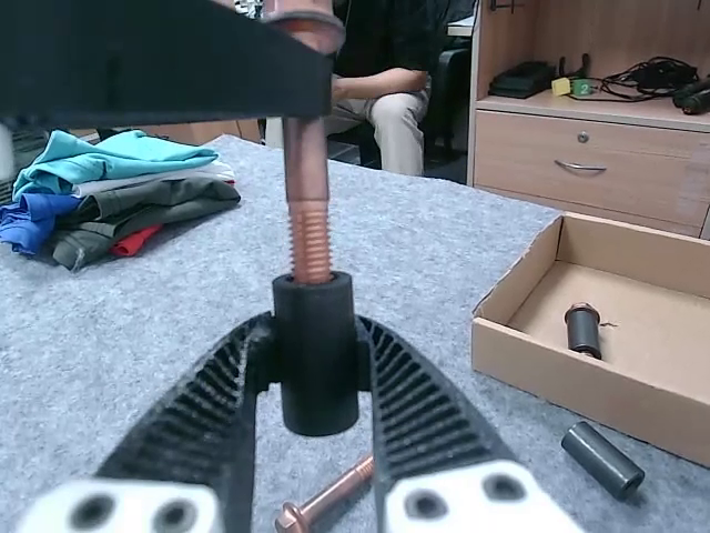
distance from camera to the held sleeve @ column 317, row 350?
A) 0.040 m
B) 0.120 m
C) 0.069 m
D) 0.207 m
B
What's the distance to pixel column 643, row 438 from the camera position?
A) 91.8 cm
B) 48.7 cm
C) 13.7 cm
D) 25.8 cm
D
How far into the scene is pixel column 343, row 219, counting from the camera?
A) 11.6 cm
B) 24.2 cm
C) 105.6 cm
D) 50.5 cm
D
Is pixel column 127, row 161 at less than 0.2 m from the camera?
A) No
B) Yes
A
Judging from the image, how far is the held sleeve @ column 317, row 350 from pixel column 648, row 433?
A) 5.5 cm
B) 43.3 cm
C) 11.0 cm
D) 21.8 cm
D
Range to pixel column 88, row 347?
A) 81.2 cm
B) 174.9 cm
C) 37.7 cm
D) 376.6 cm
C
